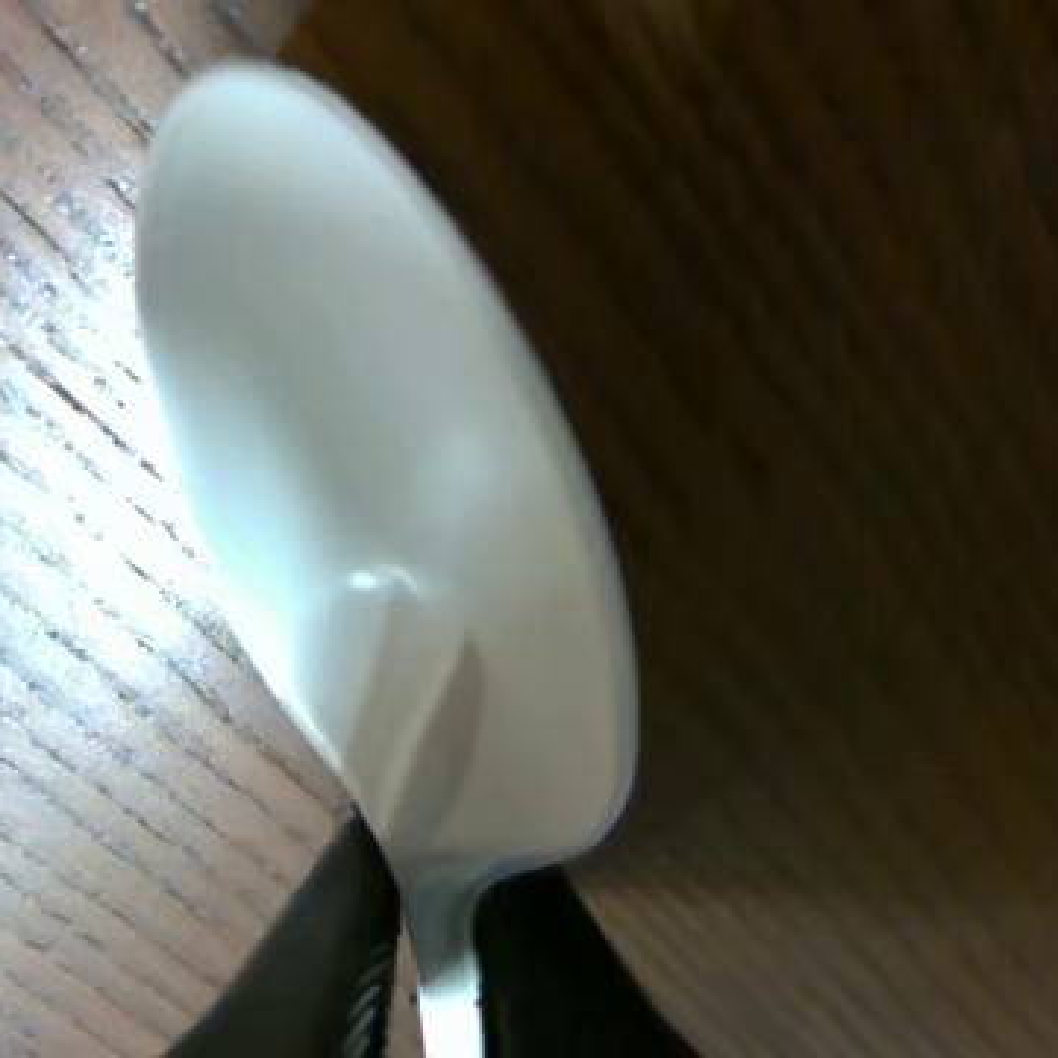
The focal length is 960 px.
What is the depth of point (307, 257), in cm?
6.5
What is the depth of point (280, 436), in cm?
7.2
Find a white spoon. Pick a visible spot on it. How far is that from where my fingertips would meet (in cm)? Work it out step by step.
Where the fingertips would meet: at (415, 868), depth ≈ 9.5 cm
White spoon: at (389, 489), depth ≈ 7.3 cm
Ahead = object depth - fingertip depth = 7.3 - 9.5 = -2.2 cm
Right of the fingertips ≈ -0.2 cm
Down from the fingertips ≈ -3.7 cm
Total distance = sqrt(ahead^2 + right^2 + down^2) = sqrt((-2.2)^2 + (-0.2)^2 + (-3.7)^2) = 4.3 cm
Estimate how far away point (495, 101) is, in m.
0.06
